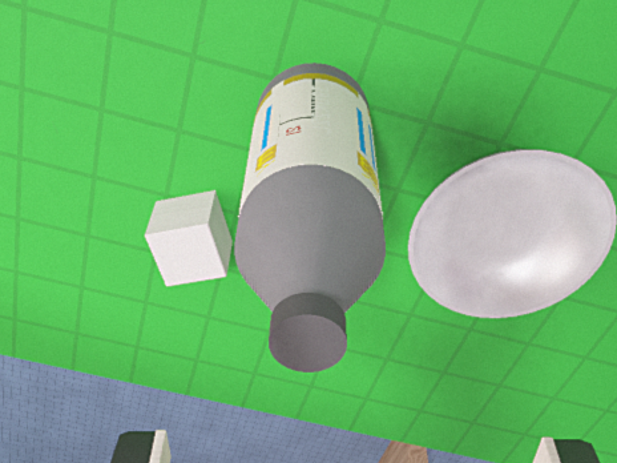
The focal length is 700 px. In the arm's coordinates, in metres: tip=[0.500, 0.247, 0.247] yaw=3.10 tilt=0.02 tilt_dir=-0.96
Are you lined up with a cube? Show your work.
Cube: pixel (189, 238)
Where the gripper would land: above the image
Offset right in the image: about -0.083 m
Offset up in the image: about -0.131 m
Image right, in the arm's axes = (cos(yaw), sin(yaw)) = (cos(3.10), sin(3.10)) = (-0.999, 0.042)
Image up, in the arm's axes = (-sin(yaw), cos(yaw)) = (-0.042, -0.999)
Move = offset right * image right + offset up * image up = -0.083 * (-0.999, 0.042) + (-0.131) * (-0.042, -0.999) = (0.088, 0.127) m
Goal = tip + move = (0.500, 0.247) + (0.088, 0.127) = (0.588, 0.374) m
Distance to move = sqrt(0.088^2 + 0.127^2) = 0.155 m
Lined up (within 0.02 m)? 0.155 >= 0.02, so no
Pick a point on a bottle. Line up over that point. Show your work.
Bottle: pixel (310, 212)
Where the gripper would land: above the image
Offset right in the image: about -0.009 m
Offset up in the image: about -0.043 m
Image right, in the arm's axes = (cos(yaw), sin(yaw)) = (cos(3.10), sin(3.10)) = (-0.999, 0.042)
Image up, in the arm's axes = (-sin(yaw), cos(yaw)) = (-0.042, -0.999)
Move = offset right * image right + offset up * image up = -0.009 * (-0.999, 0.042) + (-0.043) * (-0.042, -0.999) = (0.011, 0.043) m
Goal = tip + move = (0.500, 0.247) + (0.011, 0.043) = (0.511, 0.290) m
Distance to move = sqrt(0.011^2 + 0.043^2) = 0.044 m
Already lined up (within 0.02 m)? 0.044 >= 0.02, so no
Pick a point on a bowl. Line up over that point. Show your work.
Bowl: pixel (512, 233)
Where the gripper would land: above the image
Offset right in the image: about 0.122 m
Offset up in the image: about -0.146 m
Image right, in the arm's axes = (cos(yaw), sin(yaw)) = (cos(3.10), sin(3.10)) = (-0.999, 0.042)
Image up, in the arm's axes = (-sin(yaw), cos(yaw)) = (-0.042, -0.999)
Move = offset right * image right + offset up * image up = 0.122 * (-0.999, 0.042) + (-0.146) * (-0.042, -0.999) = (-0.116, 0.151) m
Goal = tip + move = (0.500, 0.247) + (-0.116, 0.151) = (0.384, 0.398) m
Distance to move = sqrt((-0.116)^2 + 0.151^2) = 0.190 m
Already lined up (within 0.02 m)? 0.190 >= 0.02, so no
